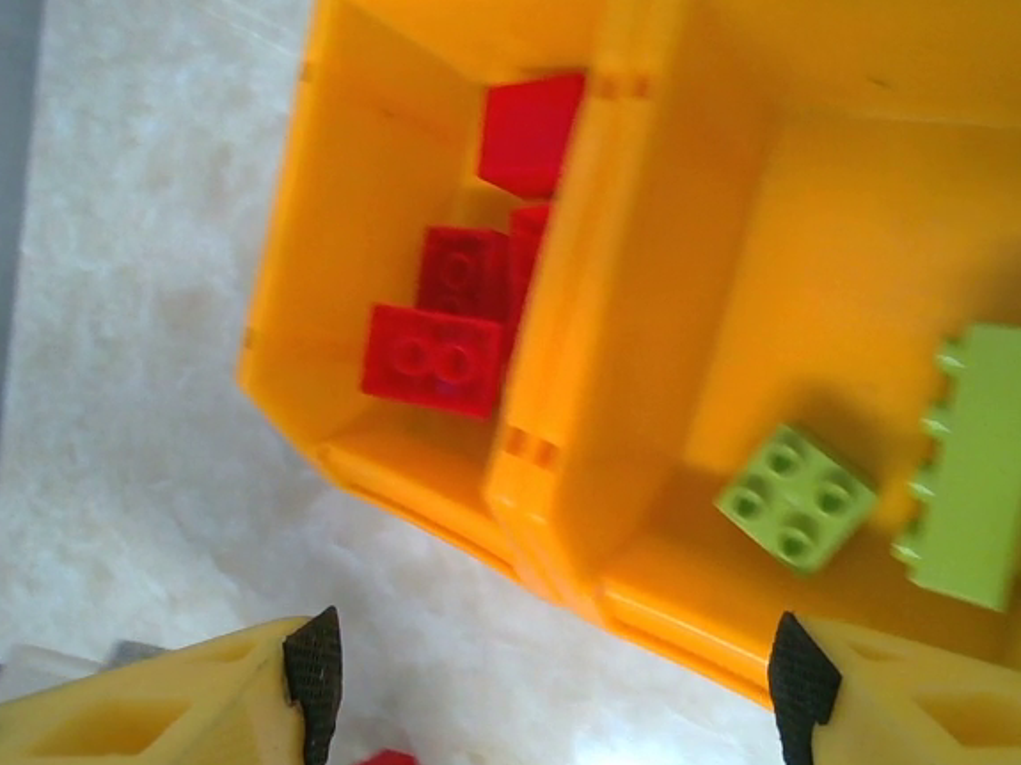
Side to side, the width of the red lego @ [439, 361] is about 3 centimetres.
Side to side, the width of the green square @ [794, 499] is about 3 centimetres.
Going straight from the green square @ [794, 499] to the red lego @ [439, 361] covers 12 centimetres.
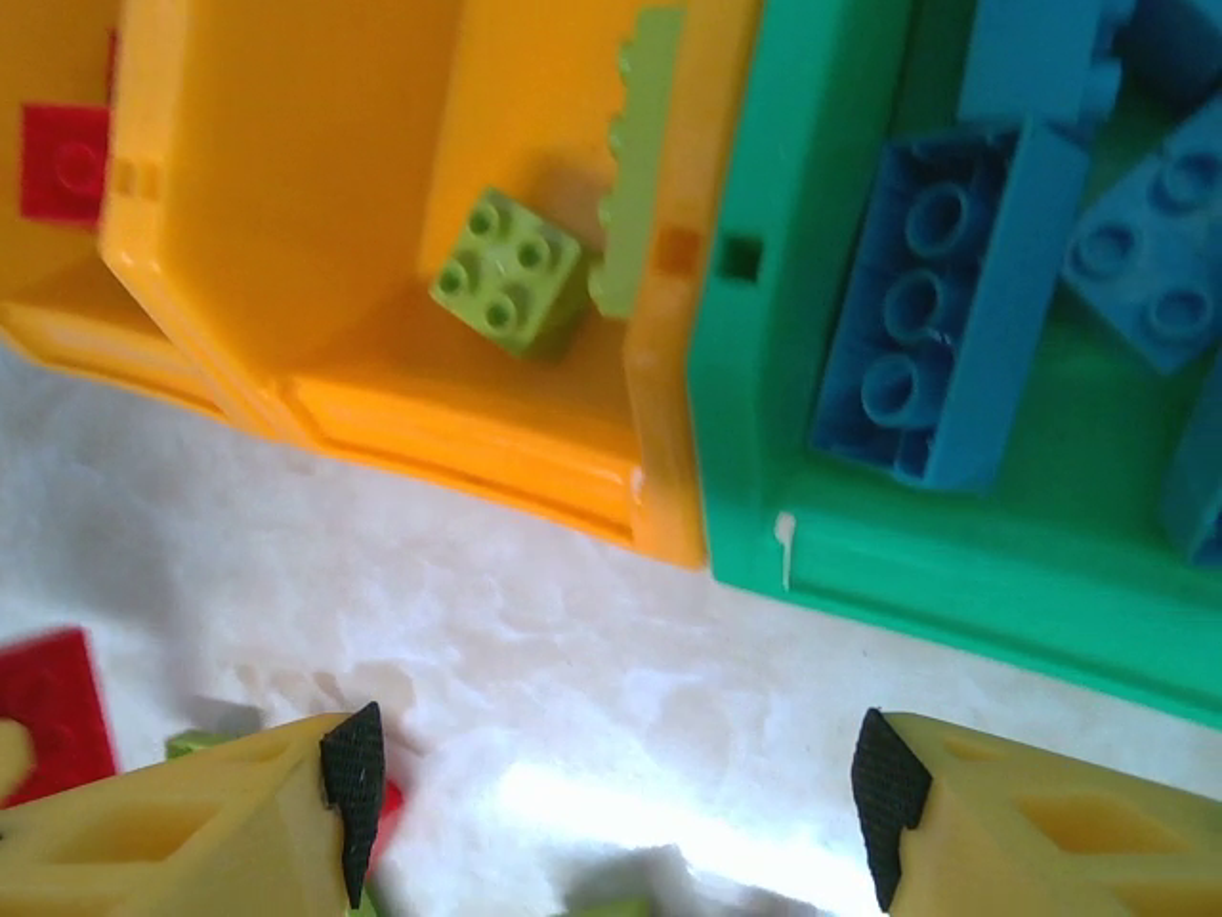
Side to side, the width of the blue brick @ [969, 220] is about 3 centimetres.
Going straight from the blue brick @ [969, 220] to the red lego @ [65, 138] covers 23 centimetres.
